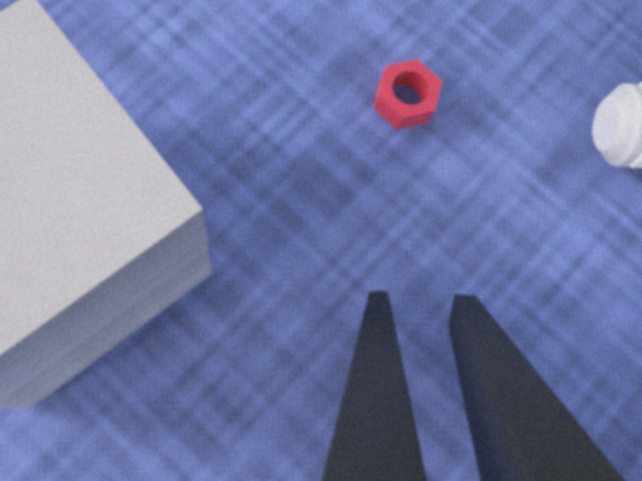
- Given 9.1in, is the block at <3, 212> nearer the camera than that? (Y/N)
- Y
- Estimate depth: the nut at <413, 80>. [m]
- 0.164m from the camera.
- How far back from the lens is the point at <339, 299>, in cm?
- I'd estimate 15.3cm.
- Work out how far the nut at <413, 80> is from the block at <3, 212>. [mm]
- About 97mm.
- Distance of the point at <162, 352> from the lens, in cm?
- The depth is 14.5cm.
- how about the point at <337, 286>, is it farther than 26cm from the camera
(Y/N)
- N
